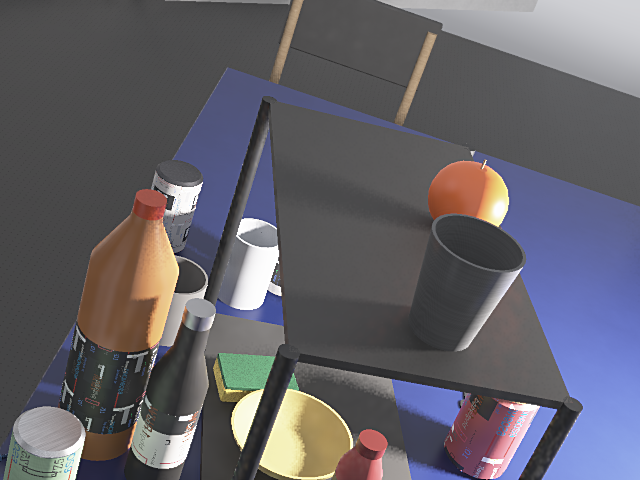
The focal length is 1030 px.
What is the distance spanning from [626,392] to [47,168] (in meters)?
2.206

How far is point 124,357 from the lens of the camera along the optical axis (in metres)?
1.031

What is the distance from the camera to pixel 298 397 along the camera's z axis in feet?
4.033

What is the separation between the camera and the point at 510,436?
48.05 inches

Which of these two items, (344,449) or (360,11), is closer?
(344,449)

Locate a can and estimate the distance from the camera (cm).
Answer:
(180,198), 140.7 cm

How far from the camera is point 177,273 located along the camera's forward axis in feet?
3.361

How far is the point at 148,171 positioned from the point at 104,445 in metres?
2.373

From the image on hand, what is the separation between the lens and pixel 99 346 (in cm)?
102.4

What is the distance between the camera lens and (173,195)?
1403 mm

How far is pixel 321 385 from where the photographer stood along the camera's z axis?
1.308 meters

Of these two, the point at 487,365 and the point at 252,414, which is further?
the point at 252,414

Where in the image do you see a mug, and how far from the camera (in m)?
(250, 265), 1.367 m

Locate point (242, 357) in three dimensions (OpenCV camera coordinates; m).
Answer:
(-0.095, 0.144, 1.265)

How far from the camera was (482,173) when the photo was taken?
3.364 ft

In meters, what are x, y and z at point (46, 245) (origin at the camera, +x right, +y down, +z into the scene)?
(-0.771, 0.015, 2.904)

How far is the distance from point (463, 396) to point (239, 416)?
356 millimetres

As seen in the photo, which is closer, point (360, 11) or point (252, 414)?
point (252, 414)

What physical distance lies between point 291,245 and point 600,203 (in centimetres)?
124.3
